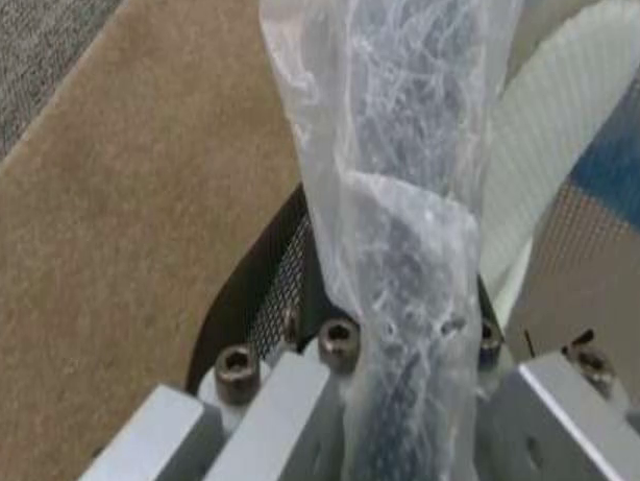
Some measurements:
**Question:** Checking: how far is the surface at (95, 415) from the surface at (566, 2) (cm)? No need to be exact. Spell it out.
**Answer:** thirty-three centimetres

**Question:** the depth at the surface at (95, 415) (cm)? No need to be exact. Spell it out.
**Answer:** thirty-five centimetres

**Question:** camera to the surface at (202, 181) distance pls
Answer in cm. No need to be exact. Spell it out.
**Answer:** forty-two centimetres

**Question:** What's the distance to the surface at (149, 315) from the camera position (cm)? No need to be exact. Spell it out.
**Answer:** thirty-eight centimetres

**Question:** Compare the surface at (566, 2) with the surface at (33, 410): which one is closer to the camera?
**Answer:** the surface at (566, 2)

